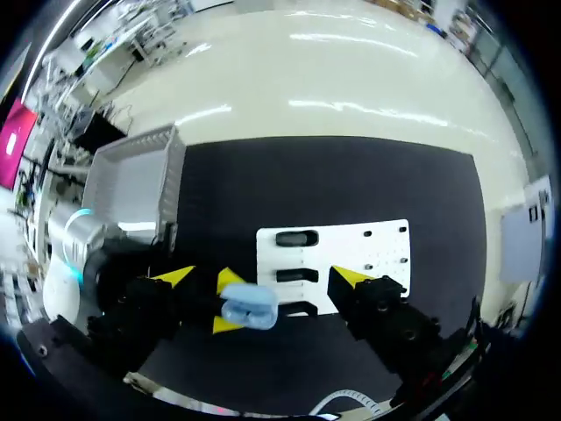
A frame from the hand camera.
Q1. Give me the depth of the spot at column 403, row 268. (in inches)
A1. Roughly 10.8 in.

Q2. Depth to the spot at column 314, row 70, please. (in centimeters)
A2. It's about 138.4 cm away.

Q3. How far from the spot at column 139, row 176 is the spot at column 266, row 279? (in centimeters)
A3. I'd say 40.6 cm.

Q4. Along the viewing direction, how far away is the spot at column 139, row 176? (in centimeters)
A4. Estimated at 40.0 cm.

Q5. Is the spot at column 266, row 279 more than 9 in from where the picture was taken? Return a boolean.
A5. true

